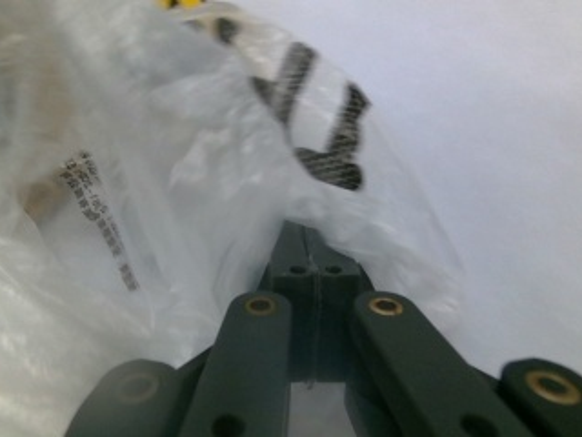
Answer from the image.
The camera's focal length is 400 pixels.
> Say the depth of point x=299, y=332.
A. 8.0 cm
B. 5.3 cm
A.
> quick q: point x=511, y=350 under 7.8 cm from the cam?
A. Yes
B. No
B.
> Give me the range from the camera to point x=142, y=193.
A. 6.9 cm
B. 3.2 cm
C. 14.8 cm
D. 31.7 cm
C.
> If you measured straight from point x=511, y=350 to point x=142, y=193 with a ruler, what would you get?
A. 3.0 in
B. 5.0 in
B.
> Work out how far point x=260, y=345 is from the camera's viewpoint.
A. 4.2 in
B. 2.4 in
B.
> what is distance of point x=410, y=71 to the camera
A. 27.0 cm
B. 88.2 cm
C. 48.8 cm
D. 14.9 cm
D.
